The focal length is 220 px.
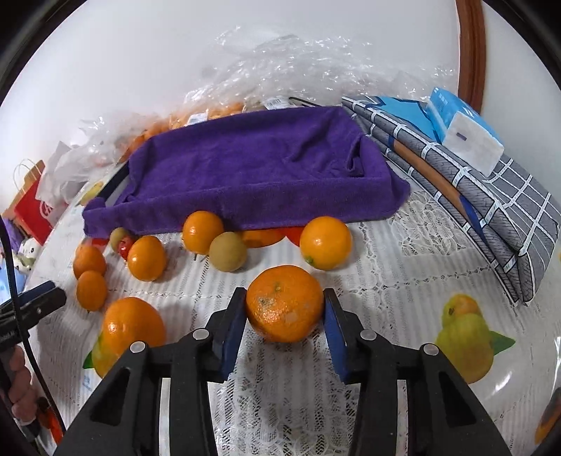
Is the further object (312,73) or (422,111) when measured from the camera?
(312,73)

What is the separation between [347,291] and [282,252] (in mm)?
55

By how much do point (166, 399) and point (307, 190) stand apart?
0.169 metres

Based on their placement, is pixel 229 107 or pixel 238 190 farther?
pixel 229 107

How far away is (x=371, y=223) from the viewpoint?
0.163 metres

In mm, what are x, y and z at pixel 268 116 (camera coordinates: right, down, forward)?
(-24, -181, 284)

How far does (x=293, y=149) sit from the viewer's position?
0.235 m

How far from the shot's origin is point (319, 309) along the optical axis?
10.1cm

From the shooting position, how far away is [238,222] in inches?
6.50

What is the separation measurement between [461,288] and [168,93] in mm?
612

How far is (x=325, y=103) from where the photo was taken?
0.307 meters

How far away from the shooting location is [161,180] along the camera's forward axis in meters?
0.245

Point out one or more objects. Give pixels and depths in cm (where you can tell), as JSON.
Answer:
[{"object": "red tomato", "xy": [126, 247]}, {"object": "tissue pack", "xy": [463, 129]}, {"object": "purple towel", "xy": [245, 168], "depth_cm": 23.0}, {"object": "large orange", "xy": [284, 308], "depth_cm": 9.5}, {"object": "small green-brown fruit", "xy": [228, 250], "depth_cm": 13.7}]

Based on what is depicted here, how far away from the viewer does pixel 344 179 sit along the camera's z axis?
0.145 meters

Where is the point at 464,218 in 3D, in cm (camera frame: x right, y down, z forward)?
(15.7, -1.8, 14.0)

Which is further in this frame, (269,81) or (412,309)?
(269,81)

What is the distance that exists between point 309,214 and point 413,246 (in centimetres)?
8.5

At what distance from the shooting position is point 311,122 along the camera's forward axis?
270mm
